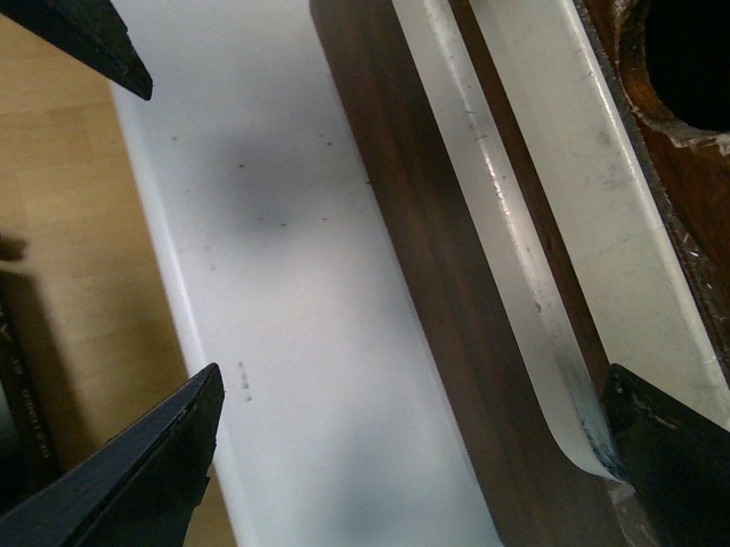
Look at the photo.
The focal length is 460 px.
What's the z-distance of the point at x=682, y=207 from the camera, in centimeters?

10.6cm

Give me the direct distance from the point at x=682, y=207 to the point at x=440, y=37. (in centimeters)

7.3cm

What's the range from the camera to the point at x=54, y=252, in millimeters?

895mm

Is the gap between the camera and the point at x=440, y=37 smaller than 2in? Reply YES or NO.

NO

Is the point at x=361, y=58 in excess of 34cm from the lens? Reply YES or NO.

NO

